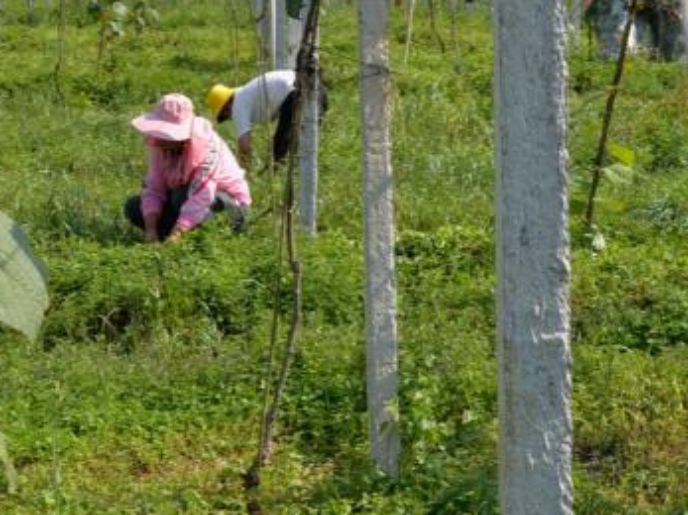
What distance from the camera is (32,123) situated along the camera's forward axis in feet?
39.6

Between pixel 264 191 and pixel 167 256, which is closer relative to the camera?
pixel 167 256

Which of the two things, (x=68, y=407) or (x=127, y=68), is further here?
(x=127, y=68)

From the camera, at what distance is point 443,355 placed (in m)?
6.27

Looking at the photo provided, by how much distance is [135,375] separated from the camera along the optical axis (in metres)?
6.30

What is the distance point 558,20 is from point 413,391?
3.46 m

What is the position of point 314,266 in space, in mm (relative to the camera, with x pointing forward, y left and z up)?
(7390, 131, -39)

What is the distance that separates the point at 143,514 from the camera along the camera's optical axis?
4.94 metres

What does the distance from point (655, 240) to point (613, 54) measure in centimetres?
797

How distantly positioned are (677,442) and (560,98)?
142 inches

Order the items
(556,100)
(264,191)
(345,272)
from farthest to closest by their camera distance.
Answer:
1. (264,191)
2. (345,272)
3. (556,100)

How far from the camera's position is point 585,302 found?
703 cm

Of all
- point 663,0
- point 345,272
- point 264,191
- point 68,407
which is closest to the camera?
point 68,407

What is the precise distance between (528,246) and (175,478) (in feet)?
10.8

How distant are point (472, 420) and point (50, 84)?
9.05 meters

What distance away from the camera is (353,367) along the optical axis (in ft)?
20.4

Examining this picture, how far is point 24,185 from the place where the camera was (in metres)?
9.73

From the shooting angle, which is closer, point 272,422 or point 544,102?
point 544,102

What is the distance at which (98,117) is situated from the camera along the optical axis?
496 inches

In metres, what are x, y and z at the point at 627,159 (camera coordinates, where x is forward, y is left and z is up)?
(4.96, -0.83, 0.29)

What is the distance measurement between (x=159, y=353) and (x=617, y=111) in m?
6.47

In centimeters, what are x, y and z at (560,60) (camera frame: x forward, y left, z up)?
(225, -29, 26)

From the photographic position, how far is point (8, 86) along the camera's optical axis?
13958 mm
